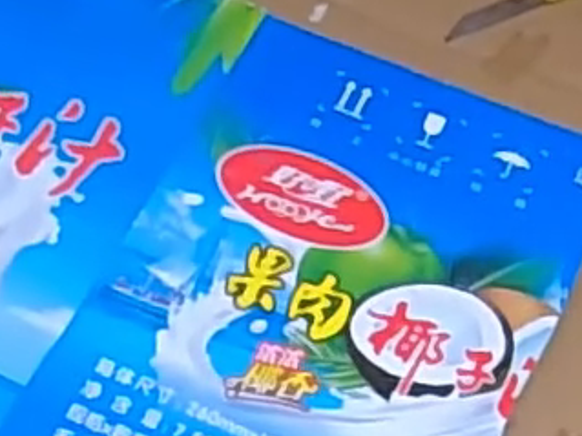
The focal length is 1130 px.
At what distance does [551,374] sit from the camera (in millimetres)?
369

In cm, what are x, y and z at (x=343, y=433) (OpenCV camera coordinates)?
(1.7, 6.8, 35.6)

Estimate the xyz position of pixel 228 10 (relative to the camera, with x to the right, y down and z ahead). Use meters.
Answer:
(-0.024, -0.081, 0.441)

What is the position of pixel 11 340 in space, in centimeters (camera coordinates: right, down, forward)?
(-9.0, 4.0, 36.9)

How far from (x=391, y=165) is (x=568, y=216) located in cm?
6.6

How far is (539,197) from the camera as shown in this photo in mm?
403

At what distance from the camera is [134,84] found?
42.3cm

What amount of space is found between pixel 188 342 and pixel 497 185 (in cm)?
12.5

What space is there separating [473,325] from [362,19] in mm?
142

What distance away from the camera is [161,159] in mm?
407

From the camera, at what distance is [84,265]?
38.5cm

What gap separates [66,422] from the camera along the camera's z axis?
1.163 feet

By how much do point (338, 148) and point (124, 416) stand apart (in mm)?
125

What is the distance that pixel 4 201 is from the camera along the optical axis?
397mm

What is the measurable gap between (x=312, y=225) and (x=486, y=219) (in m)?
0.06

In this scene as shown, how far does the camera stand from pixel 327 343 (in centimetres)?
37.3

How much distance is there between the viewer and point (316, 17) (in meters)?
0.45
